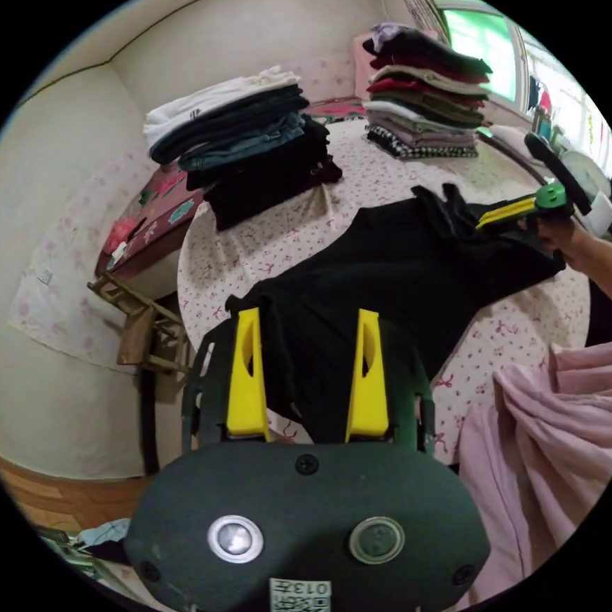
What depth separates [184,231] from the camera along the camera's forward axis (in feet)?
3.26

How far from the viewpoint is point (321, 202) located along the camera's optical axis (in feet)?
1.61

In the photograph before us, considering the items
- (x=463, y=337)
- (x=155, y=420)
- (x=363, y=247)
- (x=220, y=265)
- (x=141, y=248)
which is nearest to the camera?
(x=463, y=337)

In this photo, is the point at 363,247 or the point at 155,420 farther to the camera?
the point at 155,420

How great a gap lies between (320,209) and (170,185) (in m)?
1.97

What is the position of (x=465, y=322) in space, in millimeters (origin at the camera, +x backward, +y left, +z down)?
(-256, -255, 25)

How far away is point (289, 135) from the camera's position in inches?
15.49

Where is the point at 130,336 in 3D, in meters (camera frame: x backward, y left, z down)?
(-1.054, 1.234, 0.206)

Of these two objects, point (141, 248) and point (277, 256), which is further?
point (141, 248)

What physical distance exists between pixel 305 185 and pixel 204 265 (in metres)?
0.37

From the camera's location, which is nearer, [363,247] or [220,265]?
[363,247]

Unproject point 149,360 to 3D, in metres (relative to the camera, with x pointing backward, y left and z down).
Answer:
(-1.029, 1.030, 0.350)

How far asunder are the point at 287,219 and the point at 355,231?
0.642 ft

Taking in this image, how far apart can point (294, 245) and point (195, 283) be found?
284 mm

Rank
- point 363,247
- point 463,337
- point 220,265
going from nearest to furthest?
1. point 463,337
2. point 363,247
3. point 220,265

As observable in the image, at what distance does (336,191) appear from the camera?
50.0 cm

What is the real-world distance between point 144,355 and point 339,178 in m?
1.41

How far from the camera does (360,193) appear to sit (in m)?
0.47

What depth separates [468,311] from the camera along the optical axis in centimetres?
26.0

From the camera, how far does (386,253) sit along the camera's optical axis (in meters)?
0.34

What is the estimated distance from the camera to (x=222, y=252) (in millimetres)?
506

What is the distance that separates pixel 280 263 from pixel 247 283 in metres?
0.09

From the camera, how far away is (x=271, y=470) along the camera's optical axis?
43mm
